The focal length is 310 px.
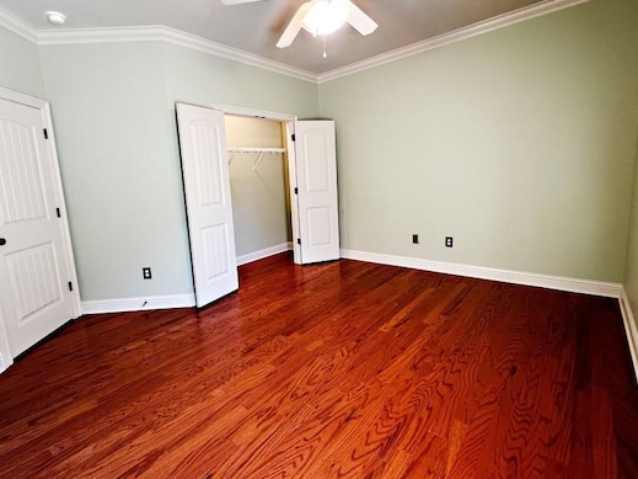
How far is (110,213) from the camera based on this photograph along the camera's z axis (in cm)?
280

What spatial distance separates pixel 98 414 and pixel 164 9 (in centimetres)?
289

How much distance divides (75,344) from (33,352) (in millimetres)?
283

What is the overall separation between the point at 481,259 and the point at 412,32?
98.1 inches

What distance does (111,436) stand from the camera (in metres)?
1.57

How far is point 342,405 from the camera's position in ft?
5.86

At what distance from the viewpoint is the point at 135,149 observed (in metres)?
2.73

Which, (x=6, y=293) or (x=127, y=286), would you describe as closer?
(x=6, y=293)

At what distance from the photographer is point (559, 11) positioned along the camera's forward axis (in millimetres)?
2738

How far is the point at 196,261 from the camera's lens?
9.74 feet

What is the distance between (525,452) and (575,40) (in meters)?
3.19

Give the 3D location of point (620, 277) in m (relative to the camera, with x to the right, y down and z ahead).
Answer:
(2.59, 0.31, 2.93)

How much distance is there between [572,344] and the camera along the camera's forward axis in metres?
2.31

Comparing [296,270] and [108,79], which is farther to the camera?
[296,270]

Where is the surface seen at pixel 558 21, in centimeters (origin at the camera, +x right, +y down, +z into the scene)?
(207, -191, 276)

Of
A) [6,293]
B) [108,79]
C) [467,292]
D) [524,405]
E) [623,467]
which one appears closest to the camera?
[623,467]

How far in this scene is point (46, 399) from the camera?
1.82 metres

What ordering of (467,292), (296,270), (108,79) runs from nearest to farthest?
(108,79)
(467,292)
(296,270)

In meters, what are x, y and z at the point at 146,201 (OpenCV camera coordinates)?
(-1.68, -0.38, 2.84)

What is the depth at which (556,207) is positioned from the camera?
3.07 m

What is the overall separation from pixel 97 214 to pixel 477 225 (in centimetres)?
391

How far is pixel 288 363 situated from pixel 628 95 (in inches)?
134
